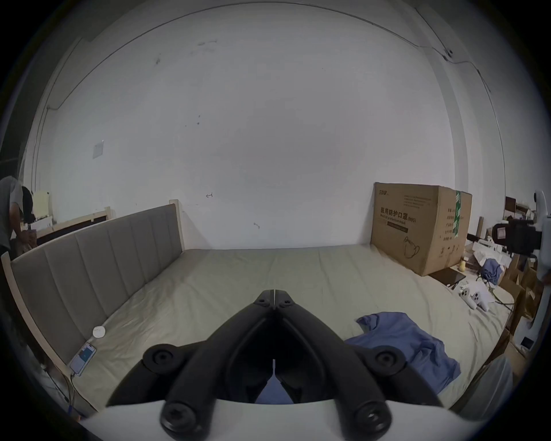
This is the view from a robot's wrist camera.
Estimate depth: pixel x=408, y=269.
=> 72.3 centimeters
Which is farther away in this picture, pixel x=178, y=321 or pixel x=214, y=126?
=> Pixel x=214, y=126
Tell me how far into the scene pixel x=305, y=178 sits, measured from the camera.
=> 109.8 centimeters
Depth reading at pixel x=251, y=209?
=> 112.9 centimeters
